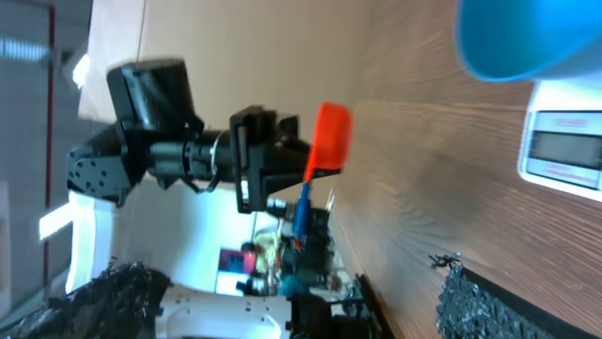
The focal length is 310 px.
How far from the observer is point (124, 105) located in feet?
0.934

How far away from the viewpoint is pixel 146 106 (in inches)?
10.96

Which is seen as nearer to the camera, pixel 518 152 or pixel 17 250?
pixel 518 152

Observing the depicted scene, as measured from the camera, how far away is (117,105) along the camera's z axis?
0.943 feet

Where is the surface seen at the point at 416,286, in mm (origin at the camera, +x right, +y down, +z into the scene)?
(165, 167, 427)

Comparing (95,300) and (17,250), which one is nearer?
(95,300)

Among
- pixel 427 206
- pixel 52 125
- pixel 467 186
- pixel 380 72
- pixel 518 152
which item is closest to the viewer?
pixel 518 152

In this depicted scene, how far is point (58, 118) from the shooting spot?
2.907 metres

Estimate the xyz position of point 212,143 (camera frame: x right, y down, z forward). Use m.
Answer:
(-0.084, -0.024, 0.298)

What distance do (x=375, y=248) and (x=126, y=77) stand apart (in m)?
0.491

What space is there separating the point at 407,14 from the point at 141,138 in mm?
581

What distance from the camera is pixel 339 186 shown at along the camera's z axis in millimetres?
904

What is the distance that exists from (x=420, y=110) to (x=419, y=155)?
7.8cm

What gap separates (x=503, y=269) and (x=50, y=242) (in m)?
3.863

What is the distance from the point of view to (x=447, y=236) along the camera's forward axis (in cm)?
38.3

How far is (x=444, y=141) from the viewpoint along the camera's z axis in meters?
0.425

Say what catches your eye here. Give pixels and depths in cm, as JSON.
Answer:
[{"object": "scale", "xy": [564, 141], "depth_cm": 23.5}, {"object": "bowl", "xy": [527, 38], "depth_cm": 25.2}, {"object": "scoop", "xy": [331, 137], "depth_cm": 28.4}]

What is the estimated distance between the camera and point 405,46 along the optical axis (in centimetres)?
61.3
